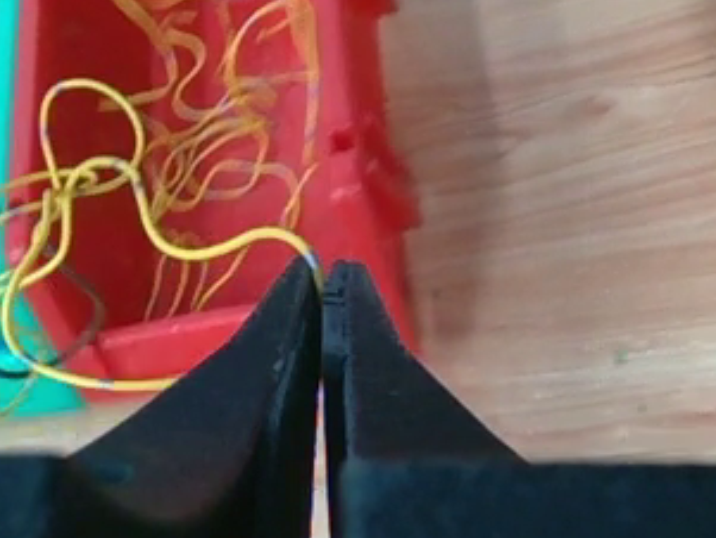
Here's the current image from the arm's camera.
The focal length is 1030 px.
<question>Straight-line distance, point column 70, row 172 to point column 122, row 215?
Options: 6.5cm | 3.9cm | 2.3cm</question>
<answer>3.9cm</answer>
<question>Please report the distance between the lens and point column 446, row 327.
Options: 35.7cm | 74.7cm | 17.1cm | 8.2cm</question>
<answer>35.7cm</answer>
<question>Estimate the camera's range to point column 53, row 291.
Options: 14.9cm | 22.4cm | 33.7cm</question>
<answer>33.7cm</answer>
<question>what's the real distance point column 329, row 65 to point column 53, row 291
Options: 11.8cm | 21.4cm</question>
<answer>11.8cm</answer>
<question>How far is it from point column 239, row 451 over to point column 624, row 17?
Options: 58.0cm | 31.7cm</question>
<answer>31.7cm</answer>
